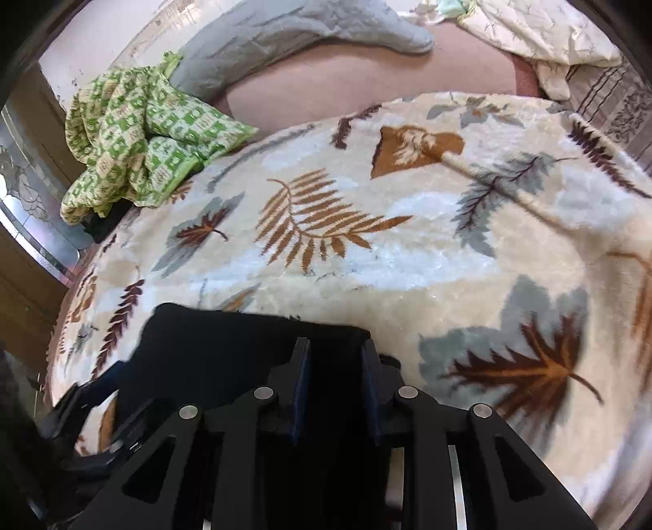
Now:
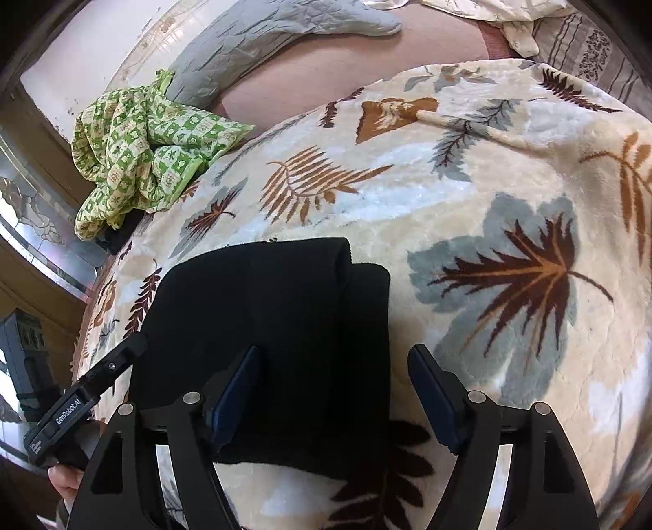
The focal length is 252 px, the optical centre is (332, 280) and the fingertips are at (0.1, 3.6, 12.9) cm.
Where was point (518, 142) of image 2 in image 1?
[548, 215]
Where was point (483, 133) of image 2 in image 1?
[512, 194]
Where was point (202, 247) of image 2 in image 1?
[189, 271]
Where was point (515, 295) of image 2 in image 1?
[517, 397]
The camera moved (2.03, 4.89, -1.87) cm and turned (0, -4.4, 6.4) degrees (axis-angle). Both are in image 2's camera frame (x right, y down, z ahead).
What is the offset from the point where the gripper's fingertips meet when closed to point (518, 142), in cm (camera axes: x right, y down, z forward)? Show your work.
In image 1: (548, 215)
Lens distortion: too large to triangulate
Estimated depth ≈ 15.8 cm
Right of the camera ≈ 17.2 cm
Down from the camera ≈ -12.8 cm
From the fingertips = (right, down, depth) − fingertips = (17.2, -12.8, 15.8) − (0.1, 3.6, 12.9) = (17.1, -16.4, 2.9) cm
Would closing now pinch that exact spot? no
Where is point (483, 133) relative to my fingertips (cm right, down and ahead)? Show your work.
In image 1: (512, 194)
Lens distortion: noticeable, but triangulation still works here
With the camera's turn undone = (512, 194) rotated by (0, 4.4, -6.4) degrees = (531, 167)
Parallax in x = 531 − 483 = 48 px
Pixels from centre = 531 − 332 = 199 px
Depth = (focal length × move right − pixels from centre × move ahead) / parallax = (252 × 2.03 − 199 × (-1.87)) / 48 = (511.56 − (-372.13)) / 48 = 883.69 / 48 = 18.4 cm
Right of the camera ≈ 15.0 cm
Down from the camera ≈ -14.6 cm
From the fingertips = (right, down, depth) − fingertips = (15.0, -14.6, 18.4) − (0.1, 3.6, 12.9) = (14.9, -18.2, 5.5) cm
Would closing now pinch that exact spot? no
